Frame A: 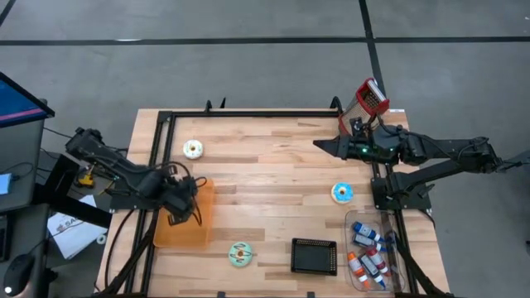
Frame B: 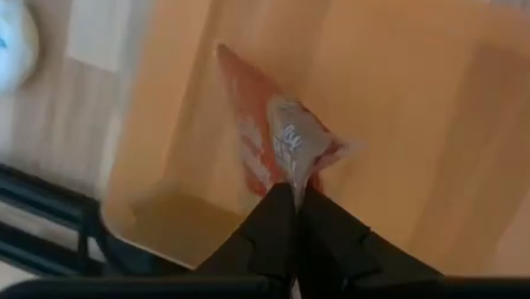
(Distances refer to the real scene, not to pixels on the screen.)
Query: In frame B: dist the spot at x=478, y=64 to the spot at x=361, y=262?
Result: approx. 0.211 m
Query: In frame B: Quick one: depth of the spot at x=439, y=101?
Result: approx. 0.233 m
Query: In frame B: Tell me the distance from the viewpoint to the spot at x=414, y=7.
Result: approx. 0.226 m
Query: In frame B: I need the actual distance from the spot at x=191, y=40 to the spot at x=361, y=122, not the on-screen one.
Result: approx. 0.124 m
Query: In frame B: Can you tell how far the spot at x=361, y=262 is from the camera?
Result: approx. 0.063 m
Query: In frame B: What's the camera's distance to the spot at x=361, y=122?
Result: approx. 0.244 m
